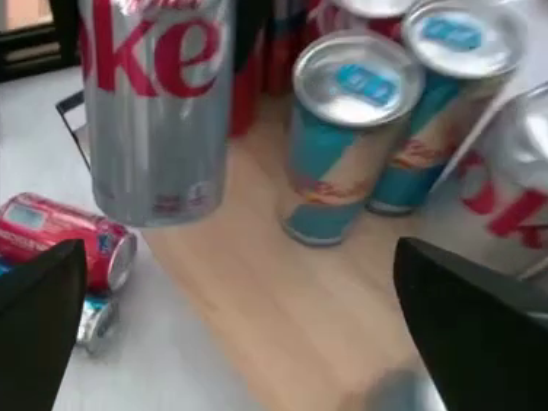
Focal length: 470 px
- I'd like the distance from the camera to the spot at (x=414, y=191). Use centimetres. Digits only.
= 29
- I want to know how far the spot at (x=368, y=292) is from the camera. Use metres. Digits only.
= 0.30
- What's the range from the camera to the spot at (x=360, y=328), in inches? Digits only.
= 11
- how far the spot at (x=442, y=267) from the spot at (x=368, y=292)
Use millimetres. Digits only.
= 207
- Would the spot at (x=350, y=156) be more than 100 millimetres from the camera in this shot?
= yes
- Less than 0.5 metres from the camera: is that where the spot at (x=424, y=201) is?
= yes
